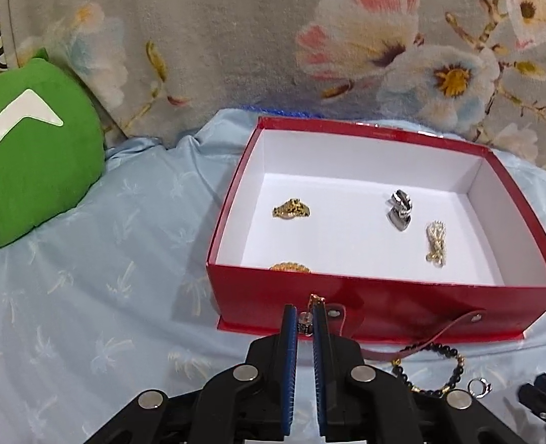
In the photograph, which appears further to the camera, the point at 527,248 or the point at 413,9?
the point at 413,9

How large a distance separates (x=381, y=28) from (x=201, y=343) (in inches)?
17.89

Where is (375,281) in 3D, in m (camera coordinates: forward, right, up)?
(0.198, 0.068, -0.040)

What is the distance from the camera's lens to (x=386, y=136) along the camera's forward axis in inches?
14.74

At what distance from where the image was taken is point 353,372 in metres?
0.07

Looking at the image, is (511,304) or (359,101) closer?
(511,304)

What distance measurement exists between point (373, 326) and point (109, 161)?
50.9 cm

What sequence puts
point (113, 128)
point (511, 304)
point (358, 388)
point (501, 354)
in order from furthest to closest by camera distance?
1. point (113, 128)
2. point (501, 354)
3. point (511, 304)
4. point (358, 388)

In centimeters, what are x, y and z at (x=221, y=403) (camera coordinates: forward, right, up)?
(6.1, -1.3, -4.1)

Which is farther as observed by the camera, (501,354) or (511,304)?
(501,354)

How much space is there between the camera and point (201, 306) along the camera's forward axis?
0.946 feet

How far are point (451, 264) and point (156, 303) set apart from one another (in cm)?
33.0

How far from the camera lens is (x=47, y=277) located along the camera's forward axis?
302 millimetres

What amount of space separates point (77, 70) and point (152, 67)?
0.464ft

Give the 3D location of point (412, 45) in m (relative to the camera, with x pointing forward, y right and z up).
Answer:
(0.379, 0.202, 0.271)

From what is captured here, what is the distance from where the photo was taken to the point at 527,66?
348 mm

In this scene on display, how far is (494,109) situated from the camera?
0.44 m

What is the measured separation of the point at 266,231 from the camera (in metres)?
0.36

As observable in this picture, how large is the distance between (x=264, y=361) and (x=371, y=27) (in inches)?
17.67

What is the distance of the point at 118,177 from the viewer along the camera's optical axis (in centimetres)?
43.8

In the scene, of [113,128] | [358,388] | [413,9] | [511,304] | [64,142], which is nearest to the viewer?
[358,388]

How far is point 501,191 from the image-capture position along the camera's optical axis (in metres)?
0.32

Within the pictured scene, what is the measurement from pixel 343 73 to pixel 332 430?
47.5 centimetres
